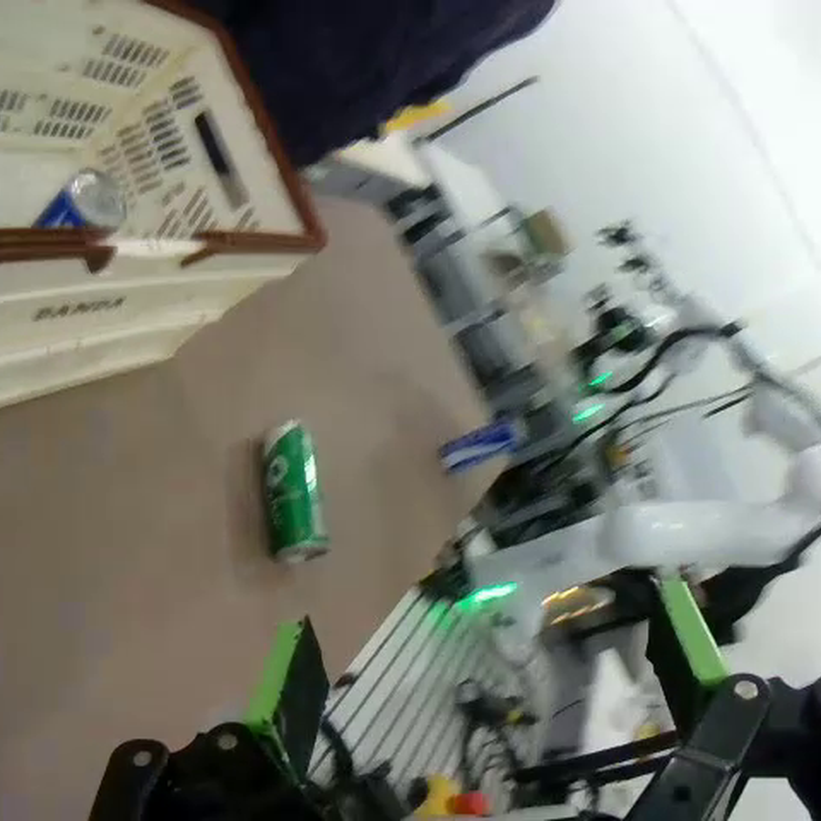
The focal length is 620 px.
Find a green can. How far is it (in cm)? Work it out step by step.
Pixel: (291, 488)
Edges: (282, 426), (302, 561)
Apparent span = √((302 − 282)² + (561 − 426)²) = 136 px
Real span ≈ 14.6 cm
Depth = focal length × real span ÷ apparent span = 620 × 14.6 ÷ 136 = 66.6 cm
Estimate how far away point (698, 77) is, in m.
2.872
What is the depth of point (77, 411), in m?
0.455
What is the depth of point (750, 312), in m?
3.239
